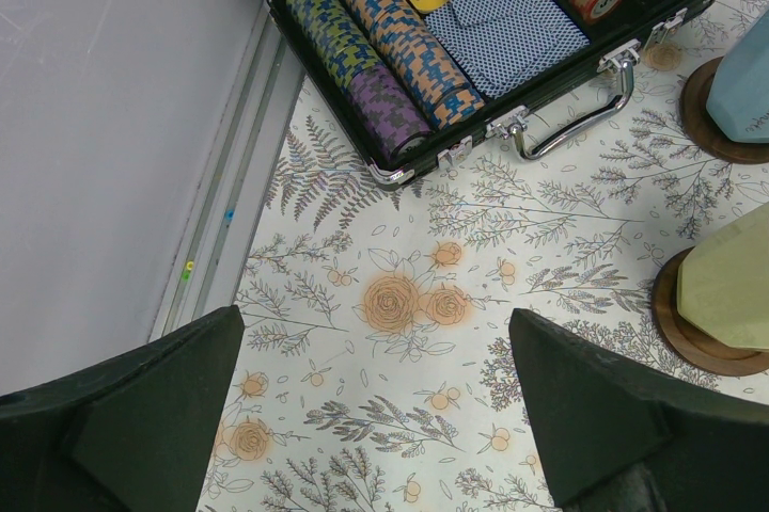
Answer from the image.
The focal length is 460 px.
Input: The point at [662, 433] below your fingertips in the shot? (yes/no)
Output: yes
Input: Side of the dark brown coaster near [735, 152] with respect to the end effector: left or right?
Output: right
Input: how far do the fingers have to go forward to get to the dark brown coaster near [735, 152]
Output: 0.191 m
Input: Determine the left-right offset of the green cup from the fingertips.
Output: right 0.181 m
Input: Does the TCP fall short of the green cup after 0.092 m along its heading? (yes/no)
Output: no
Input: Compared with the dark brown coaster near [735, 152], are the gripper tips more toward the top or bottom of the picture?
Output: bottom
